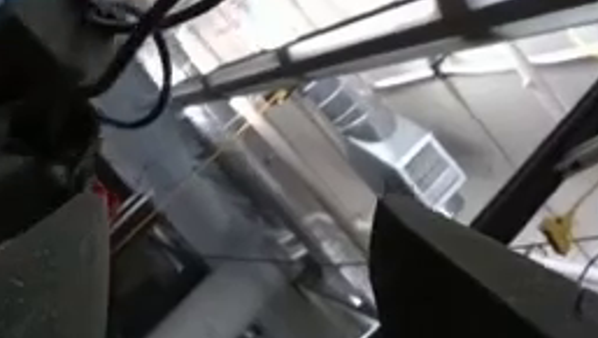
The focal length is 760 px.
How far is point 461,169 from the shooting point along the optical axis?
175.96 inches

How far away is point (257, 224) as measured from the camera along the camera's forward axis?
566.7 cm

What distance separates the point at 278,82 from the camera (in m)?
3.74

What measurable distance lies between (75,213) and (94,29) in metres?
0.32

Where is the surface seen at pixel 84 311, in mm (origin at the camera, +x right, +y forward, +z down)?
(-25, 88, 17)

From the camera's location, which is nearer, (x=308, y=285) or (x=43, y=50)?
(x=43, y=50)

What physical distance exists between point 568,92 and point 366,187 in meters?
1.92

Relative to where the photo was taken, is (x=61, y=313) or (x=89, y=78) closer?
(x=61, y=313)

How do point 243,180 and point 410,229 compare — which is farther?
point 243,180

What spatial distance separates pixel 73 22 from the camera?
0.38 meters

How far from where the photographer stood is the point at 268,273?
225.66 inches

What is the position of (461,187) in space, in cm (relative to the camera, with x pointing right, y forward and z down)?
(88.6, 444.9, 9.3)

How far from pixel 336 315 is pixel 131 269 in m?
1.71

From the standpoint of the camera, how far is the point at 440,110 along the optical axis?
13.942ft

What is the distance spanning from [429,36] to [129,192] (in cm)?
334.5

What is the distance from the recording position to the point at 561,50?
316.4 cm

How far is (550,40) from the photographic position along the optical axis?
124.77 inches

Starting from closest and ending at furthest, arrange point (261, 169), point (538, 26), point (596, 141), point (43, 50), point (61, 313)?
point (61, 313) → point (43, 50) → point (596, 141) → point (538, 26) → point (261, 169)

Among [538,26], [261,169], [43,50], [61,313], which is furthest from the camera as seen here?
[261,169]

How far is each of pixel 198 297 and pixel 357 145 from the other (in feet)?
6.05

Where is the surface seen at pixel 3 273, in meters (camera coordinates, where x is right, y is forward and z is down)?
(-0.030, 0.075, 0.011)

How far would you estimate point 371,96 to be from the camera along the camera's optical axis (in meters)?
4.23

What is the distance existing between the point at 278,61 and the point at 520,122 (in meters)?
1.22
